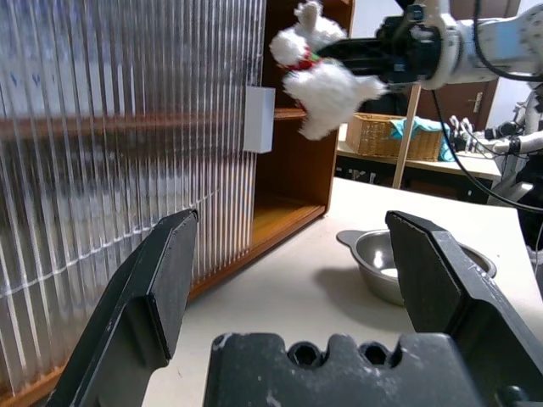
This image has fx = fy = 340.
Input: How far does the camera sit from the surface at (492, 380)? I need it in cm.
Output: Roughly 6.6 centimetres
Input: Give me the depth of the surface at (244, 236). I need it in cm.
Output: Roughly 36.1 centimetres
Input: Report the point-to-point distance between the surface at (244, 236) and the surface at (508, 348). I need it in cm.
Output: Roughly 30.7 centimetres
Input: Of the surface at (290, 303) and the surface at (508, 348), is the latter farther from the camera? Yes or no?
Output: No
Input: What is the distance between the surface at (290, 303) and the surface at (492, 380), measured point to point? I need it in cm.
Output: Roughly 26.3 centimetres
